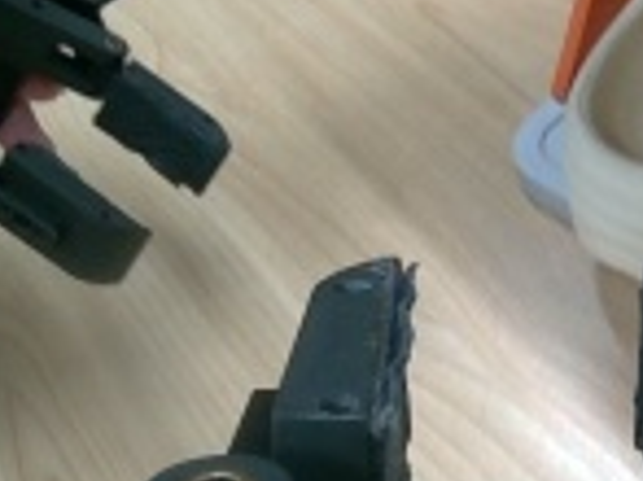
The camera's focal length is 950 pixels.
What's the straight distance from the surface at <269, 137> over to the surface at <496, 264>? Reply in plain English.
Approximately 5.1 in.
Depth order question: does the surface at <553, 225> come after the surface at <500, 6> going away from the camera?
no
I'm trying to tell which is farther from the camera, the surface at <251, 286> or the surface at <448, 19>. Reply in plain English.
The surface at <448, 19>, it's more distant.
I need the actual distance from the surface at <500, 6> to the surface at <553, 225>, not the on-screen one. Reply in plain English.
Close to 5.0 in.
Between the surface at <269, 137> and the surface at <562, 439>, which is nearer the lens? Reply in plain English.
The surface at <562, 439>, it seems.
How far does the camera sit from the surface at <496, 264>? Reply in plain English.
It's roughly 11.9 in from the lens.
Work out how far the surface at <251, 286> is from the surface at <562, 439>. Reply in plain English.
5.2 in or so.
